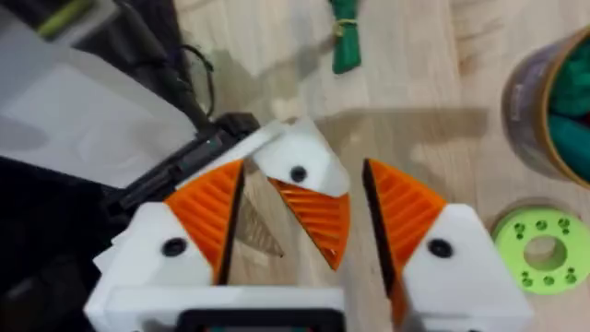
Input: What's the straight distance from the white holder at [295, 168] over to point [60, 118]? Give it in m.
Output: Approximately 0.119 m.
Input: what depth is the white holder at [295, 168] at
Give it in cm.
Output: 20.5 cm.
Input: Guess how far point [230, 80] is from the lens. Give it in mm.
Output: About 387 mm.
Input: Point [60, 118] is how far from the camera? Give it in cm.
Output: It's roughly 14.3 cm from the lens.
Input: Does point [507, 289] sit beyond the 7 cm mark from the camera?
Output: Yes.
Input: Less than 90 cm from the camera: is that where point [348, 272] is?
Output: Yes.
